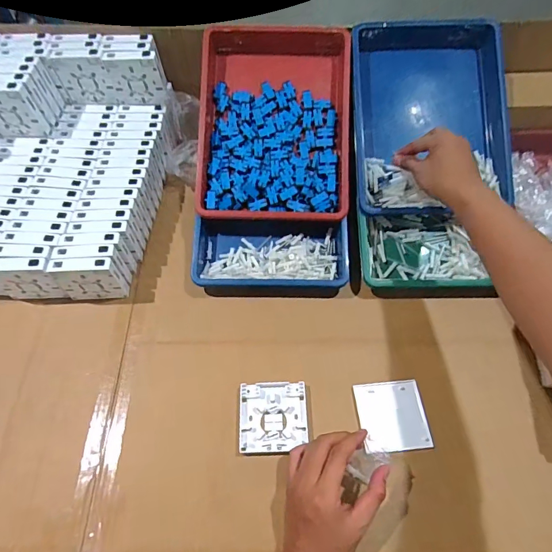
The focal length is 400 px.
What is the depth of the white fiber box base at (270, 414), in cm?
51.7
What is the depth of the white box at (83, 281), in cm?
58.5
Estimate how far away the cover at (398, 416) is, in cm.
51.7
